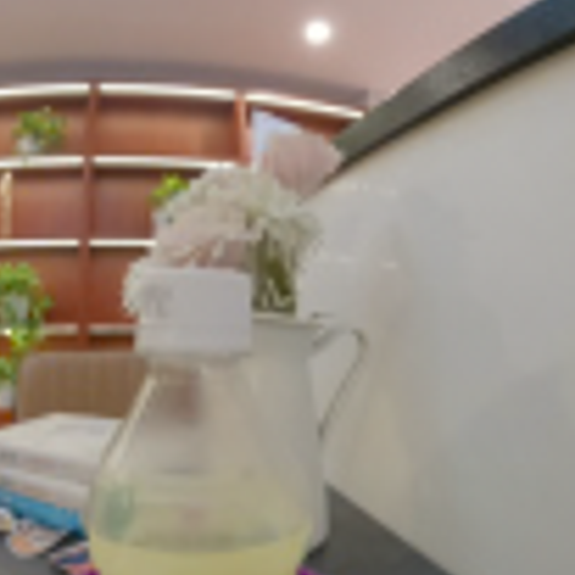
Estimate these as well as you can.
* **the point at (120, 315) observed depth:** 238 cm
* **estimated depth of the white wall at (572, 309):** 27 cm
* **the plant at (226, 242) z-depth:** 35 cm
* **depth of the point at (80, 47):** 216 cm
